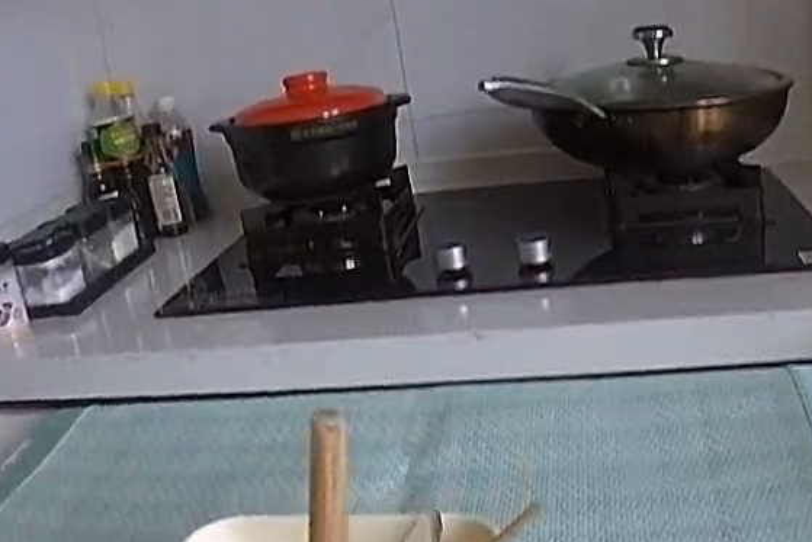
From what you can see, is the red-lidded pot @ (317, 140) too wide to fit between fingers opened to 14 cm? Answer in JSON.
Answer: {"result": true}
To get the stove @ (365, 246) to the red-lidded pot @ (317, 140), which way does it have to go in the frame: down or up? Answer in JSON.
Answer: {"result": "up"}
